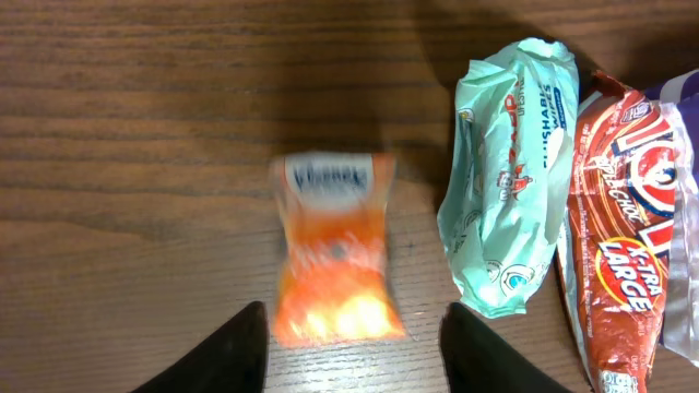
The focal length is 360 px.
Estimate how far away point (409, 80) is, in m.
0.17
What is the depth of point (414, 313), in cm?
18.2
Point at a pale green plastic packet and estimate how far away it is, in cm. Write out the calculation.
Location: (504, 206)
Edges: (486, 315), (527, 39)
Apparent size = sqrt((527 - 486)^2 + (315 - 39)^2) = 279 px
Actual size ≈ 11.3 cm
Depth = focal length * actual size / apparent size = 360 * 11.3 / 279 = 14.6 cm
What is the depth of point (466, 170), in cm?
15.6
